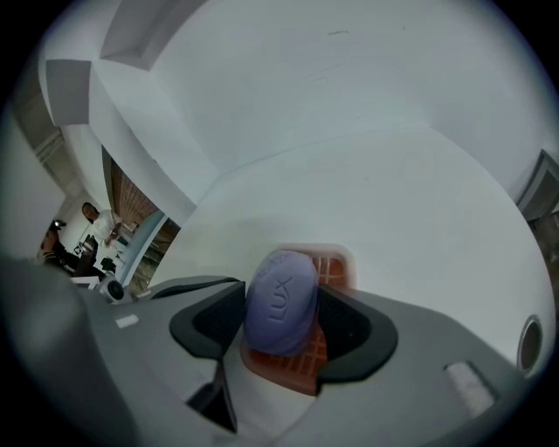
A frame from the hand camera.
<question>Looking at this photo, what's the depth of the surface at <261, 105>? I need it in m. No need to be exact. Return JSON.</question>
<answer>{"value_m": 0.30}</answer>
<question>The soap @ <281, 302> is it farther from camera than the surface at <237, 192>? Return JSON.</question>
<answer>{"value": false}</answer>
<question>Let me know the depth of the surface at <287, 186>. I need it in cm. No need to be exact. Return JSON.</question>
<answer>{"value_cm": 27}</answer>
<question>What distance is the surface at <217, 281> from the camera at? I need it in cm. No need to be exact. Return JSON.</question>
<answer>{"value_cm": 11}</answer>
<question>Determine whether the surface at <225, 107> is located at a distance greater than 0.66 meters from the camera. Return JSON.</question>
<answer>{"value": false}</answer>
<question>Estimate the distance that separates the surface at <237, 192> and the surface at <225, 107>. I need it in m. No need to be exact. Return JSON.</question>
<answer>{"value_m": 0.28}</answer>
